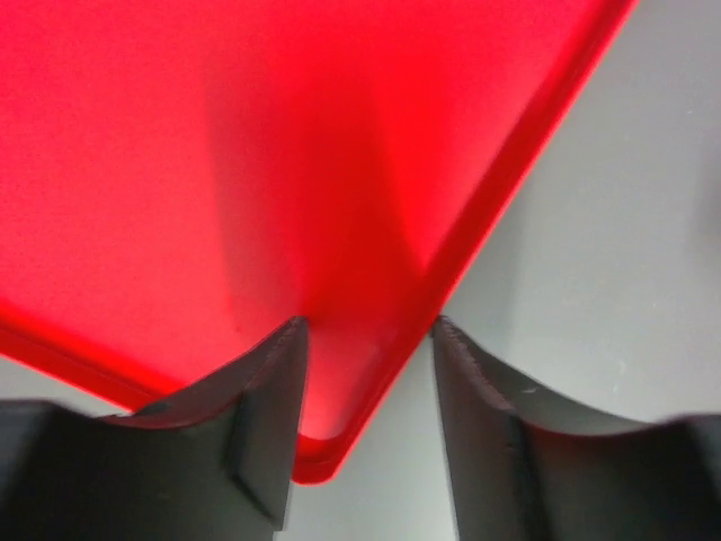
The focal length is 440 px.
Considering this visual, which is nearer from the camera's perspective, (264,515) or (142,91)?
(264,515)

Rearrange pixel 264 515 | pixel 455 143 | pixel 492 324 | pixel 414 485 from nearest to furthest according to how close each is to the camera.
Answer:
1. pixel 264 515
2. pixel 455 143
3. pixel 492 324
4. pixel 414 485

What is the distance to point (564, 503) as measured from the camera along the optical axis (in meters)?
0.05

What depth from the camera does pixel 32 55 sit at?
13.1 centimetres

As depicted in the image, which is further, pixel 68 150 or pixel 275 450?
pixel 68 150

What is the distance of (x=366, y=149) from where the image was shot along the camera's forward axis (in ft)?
0.43

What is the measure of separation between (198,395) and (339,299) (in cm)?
7.4

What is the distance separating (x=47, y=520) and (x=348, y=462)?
6.05 inches

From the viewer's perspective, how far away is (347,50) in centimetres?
12.3

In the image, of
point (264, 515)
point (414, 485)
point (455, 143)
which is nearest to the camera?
point (264, 515)

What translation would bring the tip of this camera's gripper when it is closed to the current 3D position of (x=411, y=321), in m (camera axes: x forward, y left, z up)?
(0.002, -0.015, 0.002)

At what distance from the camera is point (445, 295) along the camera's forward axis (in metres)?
0.14

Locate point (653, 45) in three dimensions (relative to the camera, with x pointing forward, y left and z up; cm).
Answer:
(11.7, -7.7, 6.0)

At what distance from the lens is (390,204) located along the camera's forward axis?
0.14 meters

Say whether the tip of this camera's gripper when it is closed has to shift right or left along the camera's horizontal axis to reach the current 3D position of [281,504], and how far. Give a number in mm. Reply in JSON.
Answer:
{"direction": "left", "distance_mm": 21}

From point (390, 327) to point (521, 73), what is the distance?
0.09 m

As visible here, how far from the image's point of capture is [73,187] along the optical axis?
0.475 ft

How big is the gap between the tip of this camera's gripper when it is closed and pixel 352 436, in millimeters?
50

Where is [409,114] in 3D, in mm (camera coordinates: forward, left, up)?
(128, -13, 46)

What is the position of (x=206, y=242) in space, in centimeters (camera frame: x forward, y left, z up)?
(14.8, 5.4, 1.0)

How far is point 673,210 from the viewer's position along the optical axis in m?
0.13

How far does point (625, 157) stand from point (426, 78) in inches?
2.47

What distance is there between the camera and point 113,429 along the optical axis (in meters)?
0.04

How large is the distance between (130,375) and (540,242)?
0.16 meters

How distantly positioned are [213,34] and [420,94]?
0.06 meters

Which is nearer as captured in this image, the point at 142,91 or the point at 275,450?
the point at 275,450

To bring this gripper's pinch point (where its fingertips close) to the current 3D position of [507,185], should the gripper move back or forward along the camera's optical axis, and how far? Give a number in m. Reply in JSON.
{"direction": "back", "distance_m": 0.018}
